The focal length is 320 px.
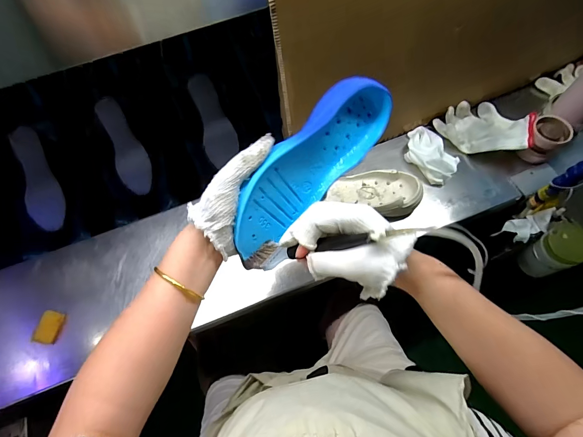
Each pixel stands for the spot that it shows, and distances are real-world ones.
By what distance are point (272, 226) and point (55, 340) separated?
45.5 centimetres

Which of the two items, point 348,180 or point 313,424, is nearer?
point 313,424

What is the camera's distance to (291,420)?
8.86 inches

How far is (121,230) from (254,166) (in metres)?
0.426

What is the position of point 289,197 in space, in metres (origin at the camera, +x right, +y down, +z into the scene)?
(-0.003, -0.024, 0.373)

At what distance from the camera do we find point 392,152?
2.204 ft

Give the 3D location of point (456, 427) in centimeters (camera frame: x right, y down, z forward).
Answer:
(11.9, 15.1, 23.3)

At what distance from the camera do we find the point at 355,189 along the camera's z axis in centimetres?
61.0

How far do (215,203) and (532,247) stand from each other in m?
0.668

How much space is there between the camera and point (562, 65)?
0.718 metres

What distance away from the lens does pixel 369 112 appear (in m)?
0.366

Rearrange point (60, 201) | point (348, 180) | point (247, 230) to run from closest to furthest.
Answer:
point (247, 230) < point (348, 180) < point (60, 201)

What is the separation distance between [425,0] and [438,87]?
17.0 cm

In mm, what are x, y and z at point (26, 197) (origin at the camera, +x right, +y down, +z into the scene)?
(-560, -45, 682)

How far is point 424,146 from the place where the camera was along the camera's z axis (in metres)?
0.632

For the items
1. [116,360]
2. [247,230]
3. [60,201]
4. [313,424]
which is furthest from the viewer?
[60,201]

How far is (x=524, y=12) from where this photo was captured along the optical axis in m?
0.533

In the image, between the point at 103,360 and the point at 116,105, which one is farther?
the point at 116,105

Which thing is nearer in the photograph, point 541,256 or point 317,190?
point 317,190

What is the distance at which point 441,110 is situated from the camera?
2.150 ft

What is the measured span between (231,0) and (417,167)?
1.494 ft

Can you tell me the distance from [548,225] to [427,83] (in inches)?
14.40

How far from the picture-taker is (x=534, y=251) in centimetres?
65.7
